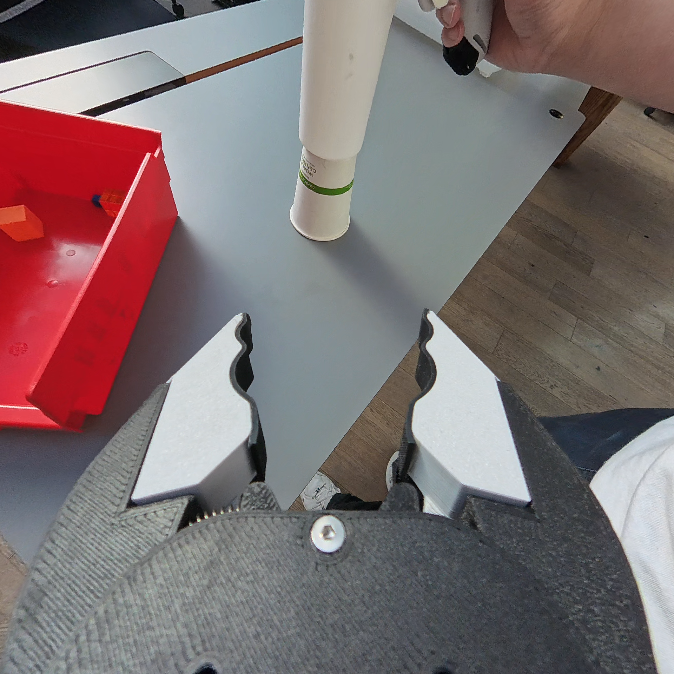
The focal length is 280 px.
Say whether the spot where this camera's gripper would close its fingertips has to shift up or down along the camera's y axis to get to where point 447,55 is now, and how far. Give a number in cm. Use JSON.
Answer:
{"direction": "up", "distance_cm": 24.3}

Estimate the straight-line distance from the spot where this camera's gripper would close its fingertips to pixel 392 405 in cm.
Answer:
100.8

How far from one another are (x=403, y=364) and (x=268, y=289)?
914 millimetres

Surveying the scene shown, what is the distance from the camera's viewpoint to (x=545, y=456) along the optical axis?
0.218 ft

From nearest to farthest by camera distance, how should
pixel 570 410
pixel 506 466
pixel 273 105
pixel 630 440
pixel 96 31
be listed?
pixel 506 466, pixel 630 440, pixel 273 105, pixel 96 31, pixel 570 410

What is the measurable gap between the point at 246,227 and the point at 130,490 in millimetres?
385

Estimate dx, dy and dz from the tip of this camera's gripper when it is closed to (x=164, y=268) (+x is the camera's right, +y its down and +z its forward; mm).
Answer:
(-209, -70, 191)

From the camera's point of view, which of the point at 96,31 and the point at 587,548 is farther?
the point at 96,31

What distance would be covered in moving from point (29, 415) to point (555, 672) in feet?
1.054

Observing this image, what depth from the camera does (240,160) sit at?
0.439 m

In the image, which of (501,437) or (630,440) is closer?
(501,437)

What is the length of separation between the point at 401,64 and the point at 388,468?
44.64 inches

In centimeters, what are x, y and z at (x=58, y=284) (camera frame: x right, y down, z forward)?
(-30.6, -5.8, 31.2)

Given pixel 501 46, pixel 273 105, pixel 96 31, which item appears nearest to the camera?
pixel 501 46

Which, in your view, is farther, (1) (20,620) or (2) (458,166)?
(2) (458,166)

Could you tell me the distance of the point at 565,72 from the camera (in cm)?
25.6

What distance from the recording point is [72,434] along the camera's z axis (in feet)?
0.853

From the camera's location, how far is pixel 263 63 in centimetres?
55.8

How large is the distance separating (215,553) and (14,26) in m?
1.605

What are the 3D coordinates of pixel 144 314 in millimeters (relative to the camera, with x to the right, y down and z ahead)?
(-216, -26, 317)

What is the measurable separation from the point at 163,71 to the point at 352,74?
47.6 cm

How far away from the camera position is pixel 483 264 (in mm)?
1479

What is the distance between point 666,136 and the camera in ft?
8.029

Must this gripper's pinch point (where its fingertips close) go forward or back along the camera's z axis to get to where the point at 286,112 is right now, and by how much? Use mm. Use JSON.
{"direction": "forward", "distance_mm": 354}

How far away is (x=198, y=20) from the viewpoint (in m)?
0.583

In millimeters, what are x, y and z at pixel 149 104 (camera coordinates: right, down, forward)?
(-302, -376, 457)

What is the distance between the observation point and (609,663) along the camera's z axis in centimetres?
4.0
